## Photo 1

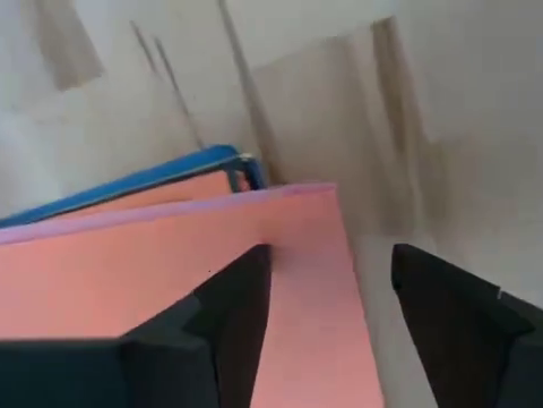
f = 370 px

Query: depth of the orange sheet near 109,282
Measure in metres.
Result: 0.129
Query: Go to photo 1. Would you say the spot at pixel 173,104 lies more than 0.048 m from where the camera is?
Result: Yes.
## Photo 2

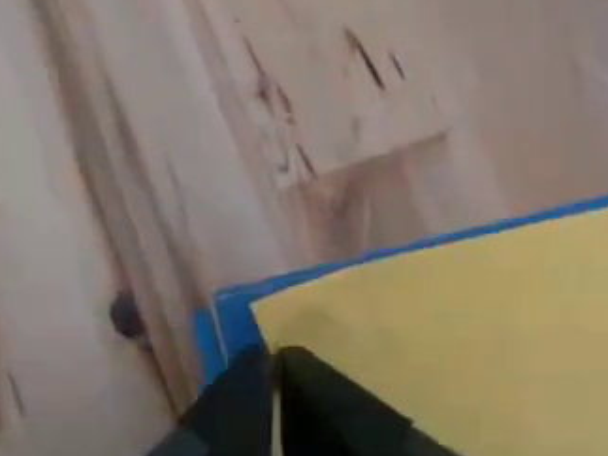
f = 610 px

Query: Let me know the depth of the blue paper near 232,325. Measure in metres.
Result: 0.118
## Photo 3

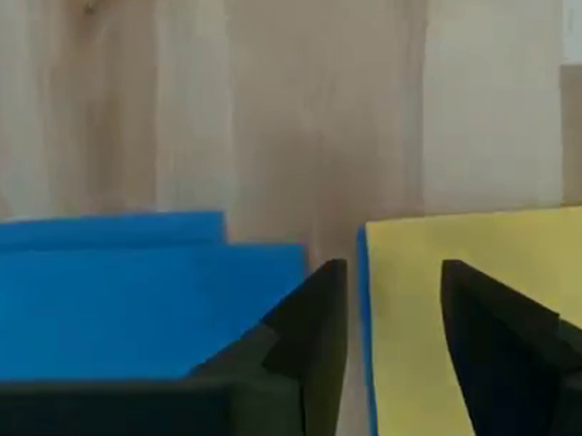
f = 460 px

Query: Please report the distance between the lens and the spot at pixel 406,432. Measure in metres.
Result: 0.114
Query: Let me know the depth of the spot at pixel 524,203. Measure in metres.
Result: 0.109
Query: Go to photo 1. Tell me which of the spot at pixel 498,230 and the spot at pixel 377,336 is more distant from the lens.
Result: spot at pixel 377,336
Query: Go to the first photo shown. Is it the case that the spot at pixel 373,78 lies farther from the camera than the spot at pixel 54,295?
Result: No.
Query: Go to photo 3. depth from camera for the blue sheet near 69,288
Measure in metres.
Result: 0.121
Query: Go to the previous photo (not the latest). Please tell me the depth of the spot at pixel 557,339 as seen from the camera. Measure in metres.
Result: 0.127
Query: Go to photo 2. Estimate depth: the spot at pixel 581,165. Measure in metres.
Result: 0.138
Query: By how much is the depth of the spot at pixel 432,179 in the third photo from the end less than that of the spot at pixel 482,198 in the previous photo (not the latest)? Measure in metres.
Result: 0.023
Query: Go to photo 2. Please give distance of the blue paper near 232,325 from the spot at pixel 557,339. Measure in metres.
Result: 0.065
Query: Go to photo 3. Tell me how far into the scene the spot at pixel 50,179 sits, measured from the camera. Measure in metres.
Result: 0.122
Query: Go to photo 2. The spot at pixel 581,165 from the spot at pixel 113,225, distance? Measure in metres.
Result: 0.098
